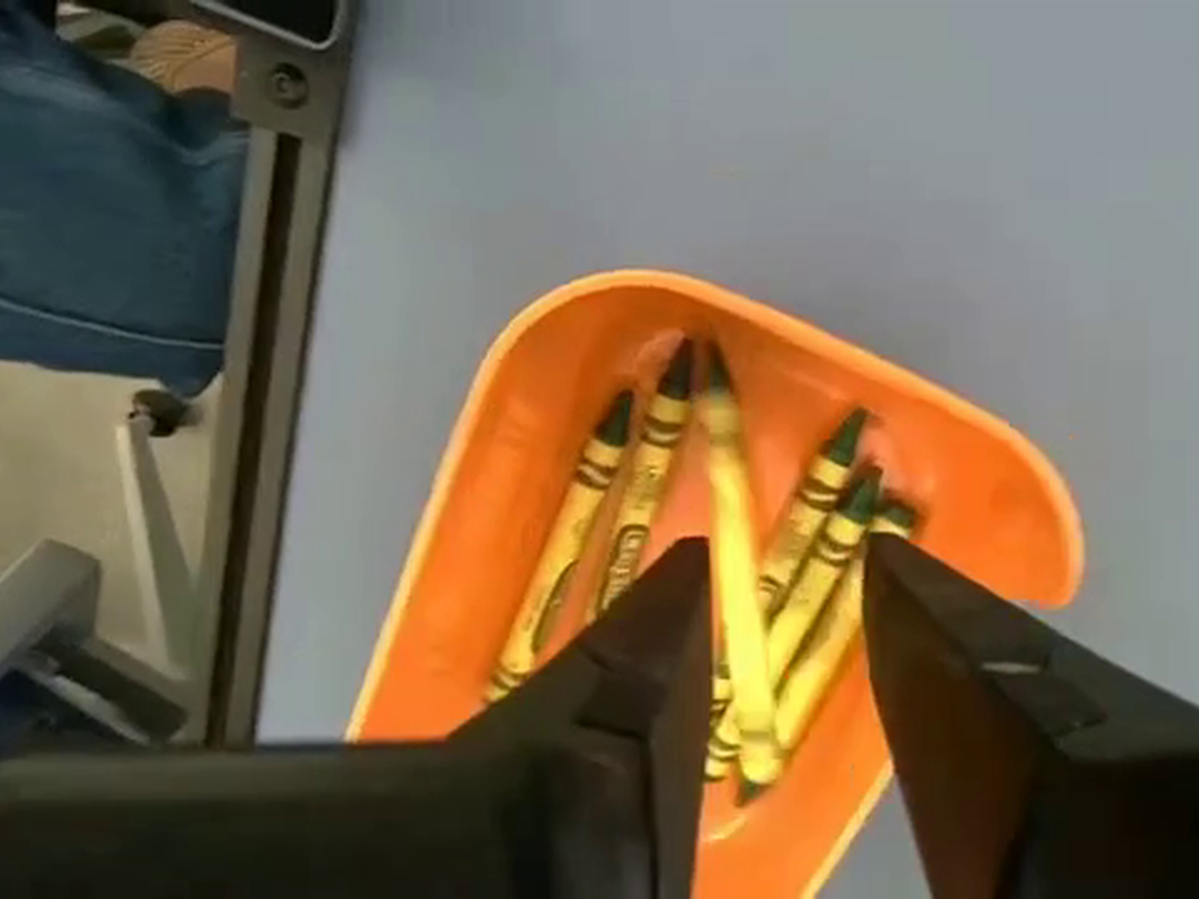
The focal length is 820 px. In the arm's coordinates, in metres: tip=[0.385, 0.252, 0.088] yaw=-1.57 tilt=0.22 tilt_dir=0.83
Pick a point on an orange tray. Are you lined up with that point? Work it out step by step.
Orange tray: pixel (1005, 508)
Spot straight below the gripper: (812, 456)
Gap right in the picture: about 0.037 m
Gap up in the picture: about -0.003 m
Picture right, in the arm's axes = (cos(yaw), sin(yaw)) = (cos(-1.57), sin(-1.57)) = (0.001, -1.000)
Picture up, in the arm's axes = (-sin(yaw), cos(yaw)) = (1.000, 0.001)
Move = gap right * picture right + gap up * picture up = 0.037 * (0.001, -1.000) + (-0.003) * (1.000, 0.001) = (-0.003, -0.037) m
Goal = tip + move = (0.385, 0.252) + (-0.003, -0.037) = (0.382, 0.215) m
Length of the move = sqrt((-0.003)^2 + (-0.037)^2) = 0.037 m
Lined up (within 0.02 m)? 0.037 >= 0.02, so no
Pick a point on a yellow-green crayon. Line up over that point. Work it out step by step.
Yellow-green crayon: pixel (605, 448)
Spot straight below the gripper: (812, 456)
Gap right in the picture: about -0.047 m
Gap up in the picture: about 0.002 m
Picture right, in the arm's axes = (cos(yaw), sin(yaw)) = (cos(-1.57), sin(-1.57)) = (0.001, -1.000)
Picture up, in the arm's axes = (-sin(yaw), cos(yaw)) = (1.000, 0.001)
Move = gap right * picture right + gap up * picture up = -0.047 * (0.001, -1.000) + 0.002 * (1.000, 0.001) = (0.002, 0.047) m
Goal = tip + move = (0.385, 0.252) + (0.002, 0.047) = (0.387, 0.299) m
Length of the move = sqrt(0.002^2 + 0.047^2) = 0.047 m
Lined up to begin with (within 0.02 m)? 0.047 >= 0.02, so no
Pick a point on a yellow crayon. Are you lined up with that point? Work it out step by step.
Yellow crayon: pixel (835, 538)
Spot straight below the gripper: (812, 456)
Gap right in the picture: about 0.005 m
Gap up in the picture: about -0.019 m
Picture right, in the arm's axes = (cos(yaw), sin(yaw)) = (cos(-1.57), sin(-1.57)) = (0.001, -1.000)
Picture up, in the arm's axes = (-sin(yaw), cos(yaw)) = (1.000, 0.001)
Move = gap right * picture right + gap up * picture up = 0.005 * (0.001, -1.000) + (-0.019) * (1.000, 0.001) = (-0.019, -0.005) m
Goal = tip + move = (0.385, 0.252) + (-0.019, -0.005) = (0.366, 0.247) m
Length of the move = sqrt((-0.019)^2 + (-0.005)^2) = 0.01965 m
Lined up (within 0.02 m)? 0.01965 < 0.02, so yes
